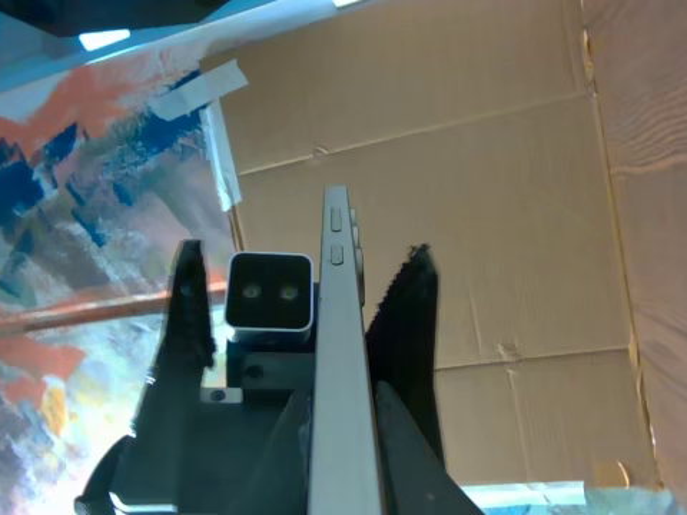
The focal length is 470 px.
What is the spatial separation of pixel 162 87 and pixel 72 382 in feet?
2.236

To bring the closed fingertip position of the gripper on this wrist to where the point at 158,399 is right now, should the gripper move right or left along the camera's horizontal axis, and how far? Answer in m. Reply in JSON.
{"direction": "left", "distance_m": 0.049}

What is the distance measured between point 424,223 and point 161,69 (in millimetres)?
560

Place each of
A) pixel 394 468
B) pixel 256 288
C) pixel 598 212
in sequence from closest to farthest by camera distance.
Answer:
pixel 394 468 → pixel 256 288 → pixel 598 212

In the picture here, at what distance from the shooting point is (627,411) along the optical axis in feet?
2.327

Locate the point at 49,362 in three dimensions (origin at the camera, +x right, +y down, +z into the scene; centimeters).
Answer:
(-67.2, 24.1, 103.2)

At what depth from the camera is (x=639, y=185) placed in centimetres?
59.0

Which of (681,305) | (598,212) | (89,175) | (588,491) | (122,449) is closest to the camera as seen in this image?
(122,449)

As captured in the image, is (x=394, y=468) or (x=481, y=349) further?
(x=481, y=349)

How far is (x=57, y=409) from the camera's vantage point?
104.8 centimetres

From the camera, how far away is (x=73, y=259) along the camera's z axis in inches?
38.05

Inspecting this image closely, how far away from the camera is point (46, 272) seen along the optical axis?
0.993m

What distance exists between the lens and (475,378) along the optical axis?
0.763 metres

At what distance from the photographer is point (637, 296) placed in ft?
2.167

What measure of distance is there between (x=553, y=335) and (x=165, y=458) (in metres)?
0.705

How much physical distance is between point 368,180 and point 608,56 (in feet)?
1.205

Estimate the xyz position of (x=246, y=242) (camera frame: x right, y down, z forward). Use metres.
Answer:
(-0.175, -0.027, 0.835)

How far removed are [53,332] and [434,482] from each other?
3.837 ft

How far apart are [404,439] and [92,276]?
1038 mm

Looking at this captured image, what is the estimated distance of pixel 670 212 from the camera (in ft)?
1.692

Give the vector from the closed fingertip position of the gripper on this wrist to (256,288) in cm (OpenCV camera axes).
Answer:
(-3.5, -2.1, 11.1)

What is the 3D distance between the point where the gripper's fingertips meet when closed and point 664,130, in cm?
55.8

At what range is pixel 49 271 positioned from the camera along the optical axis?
990mm

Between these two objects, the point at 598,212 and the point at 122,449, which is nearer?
the point at 122,449

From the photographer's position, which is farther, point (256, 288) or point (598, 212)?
point (598, 212)

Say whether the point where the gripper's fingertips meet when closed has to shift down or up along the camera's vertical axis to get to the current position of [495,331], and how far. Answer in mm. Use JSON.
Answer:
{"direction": "down", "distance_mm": 82}

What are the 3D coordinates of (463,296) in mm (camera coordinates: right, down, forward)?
(190, 63, 750)
